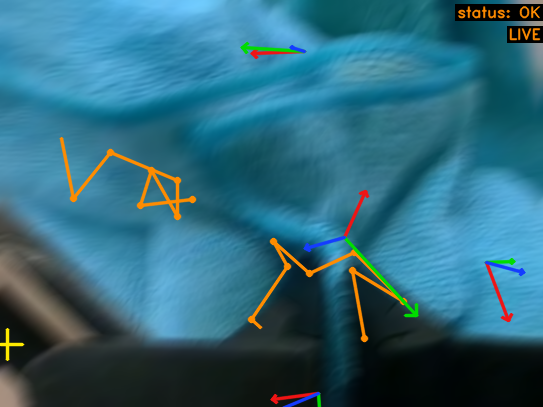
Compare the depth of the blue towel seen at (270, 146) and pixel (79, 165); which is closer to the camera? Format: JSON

{"estimate": "blue towel seen at (270, 146)"}

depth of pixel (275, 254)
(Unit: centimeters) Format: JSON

{"estimate_cm": 10.4}

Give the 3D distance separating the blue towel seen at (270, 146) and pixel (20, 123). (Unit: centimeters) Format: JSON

{"estimate_cm": 8.5}

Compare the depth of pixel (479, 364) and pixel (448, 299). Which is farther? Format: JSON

{"estimate": "pixel (448, 299)"}

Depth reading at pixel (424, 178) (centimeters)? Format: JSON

{"estimate_cm": 11.3}

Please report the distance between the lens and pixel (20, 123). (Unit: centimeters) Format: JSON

{"estimate_cm": 12.4}

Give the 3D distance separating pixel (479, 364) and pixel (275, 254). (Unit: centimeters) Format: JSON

{"estimate_cm": 7.2}

